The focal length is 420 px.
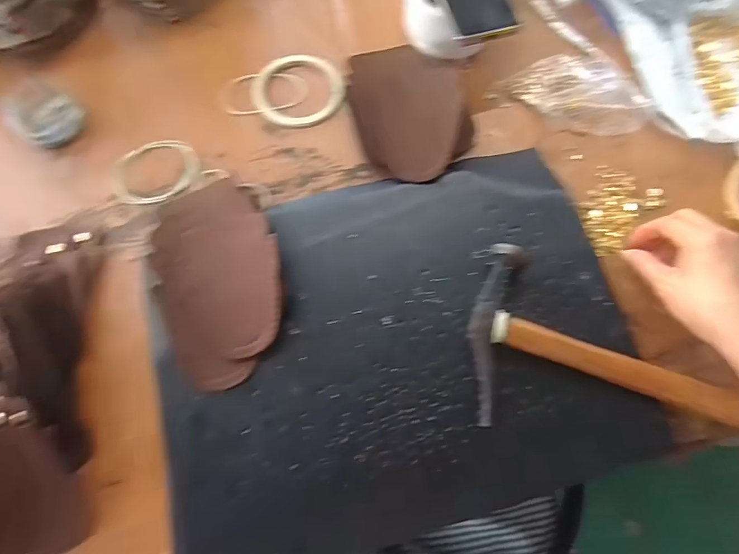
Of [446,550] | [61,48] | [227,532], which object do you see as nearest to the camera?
[227,532]

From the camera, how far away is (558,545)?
390 mm

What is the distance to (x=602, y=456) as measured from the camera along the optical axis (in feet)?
1.086

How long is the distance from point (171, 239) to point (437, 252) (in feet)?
0.792

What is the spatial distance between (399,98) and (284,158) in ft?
0.453

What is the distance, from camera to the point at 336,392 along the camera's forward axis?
0.365 metres

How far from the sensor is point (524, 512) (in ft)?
1.362

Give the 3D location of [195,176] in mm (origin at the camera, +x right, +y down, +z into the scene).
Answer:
(-179, -105, 461)

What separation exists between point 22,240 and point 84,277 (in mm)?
81

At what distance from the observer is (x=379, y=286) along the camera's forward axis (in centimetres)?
38.8

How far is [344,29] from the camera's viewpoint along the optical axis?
52.0cm

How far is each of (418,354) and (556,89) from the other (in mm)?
342

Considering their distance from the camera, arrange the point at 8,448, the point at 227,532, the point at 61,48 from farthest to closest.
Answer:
the point at 61,48, the point at 8,448, the point at 227,532

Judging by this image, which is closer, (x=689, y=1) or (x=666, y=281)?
(x=666, y=281)

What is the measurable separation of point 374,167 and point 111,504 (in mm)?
378

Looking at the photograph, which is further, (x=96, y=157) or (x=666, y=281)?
(x=96, y=157)

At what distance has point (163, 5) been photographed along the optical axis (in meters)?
0.517

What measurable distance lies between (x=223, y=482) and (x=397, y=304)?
0.197 meters

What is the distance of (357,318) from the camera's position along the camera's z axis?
382 millimetres

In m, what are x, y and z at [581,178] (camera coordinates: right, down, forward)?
(0.225, -0.103, 0.422)

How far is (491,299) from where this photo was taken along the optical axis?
351mm

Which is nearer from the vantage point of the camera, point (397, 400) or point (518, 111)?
point (397, 400)

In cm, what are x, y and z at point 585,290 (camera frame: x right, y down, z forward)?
(20.3, 1.3, 37.4)
